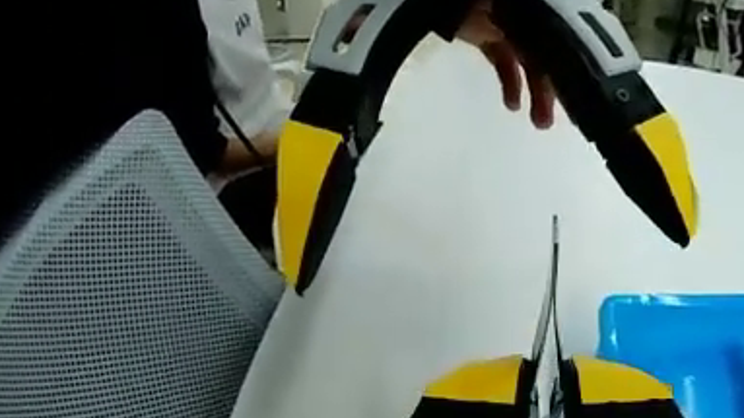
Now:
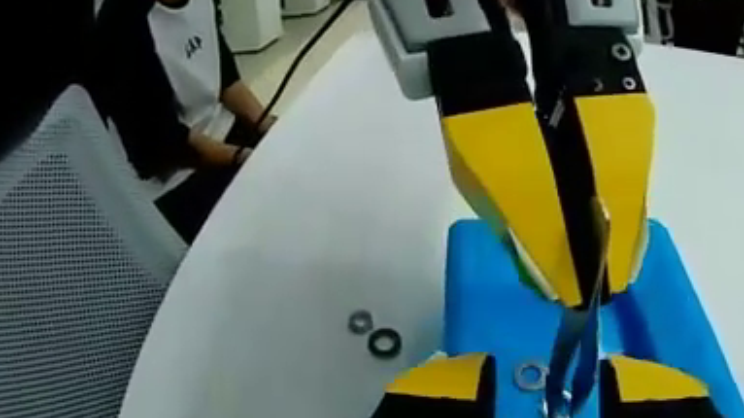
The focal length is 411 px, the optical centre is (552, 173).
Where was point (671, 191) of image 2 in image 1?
out of view
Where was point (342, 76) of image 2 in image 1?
[436, 95]
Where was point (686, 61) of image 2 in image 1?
out of view
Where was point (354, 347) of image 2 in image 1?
hidden
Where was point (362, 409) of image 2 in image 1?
out of view
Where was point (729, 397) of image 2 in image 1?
out of view
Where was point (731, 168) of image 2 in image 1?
out of view
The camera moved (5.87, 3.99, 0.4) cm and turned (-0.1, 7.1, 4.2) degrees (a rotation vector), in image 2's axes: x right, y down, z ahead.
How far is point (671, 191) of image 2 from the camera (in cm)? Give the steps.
Match in image 1: out of view, so can't triangulate
Depth ≈ 35.5 cm
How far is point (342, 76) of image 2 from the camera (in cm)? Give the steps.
Match in image 1: (436, 95)
Lens distortion: too large to triangulate
Depth ≈ 47.9 cm
